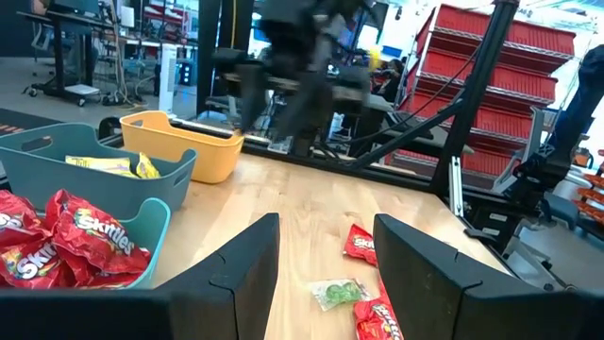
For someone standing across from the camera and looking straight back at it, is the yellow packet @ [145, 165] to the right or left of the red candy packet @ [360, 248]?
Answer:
right
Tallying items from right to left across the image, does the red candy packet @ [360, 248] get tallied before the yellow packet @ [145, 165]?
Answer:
yes
